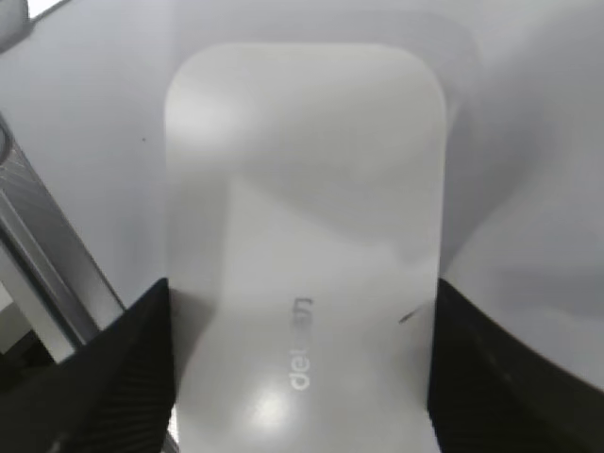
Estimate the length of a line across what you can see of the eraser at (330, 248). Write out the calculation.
Real span ≈ 5.9 cm
Edge pixels: (170, 248), (438, 248)
Span in pixels = 438 - 170 = 268 px
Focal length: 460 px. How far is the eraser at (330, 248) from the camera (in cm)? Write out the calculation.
Depth = focal length · real span / span in pixels = 460 · 5.9 / 268 = 10.1 cm
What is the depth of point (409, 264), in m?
0.100
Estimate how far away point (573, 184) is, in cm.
13.0
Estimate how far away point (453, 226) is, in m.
0.137
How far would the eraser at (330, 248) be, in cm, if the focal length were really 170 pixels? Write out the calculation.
Depth = focal length · real span / span in pixels = 170 · 5.9 / 268 = 3.7 cm
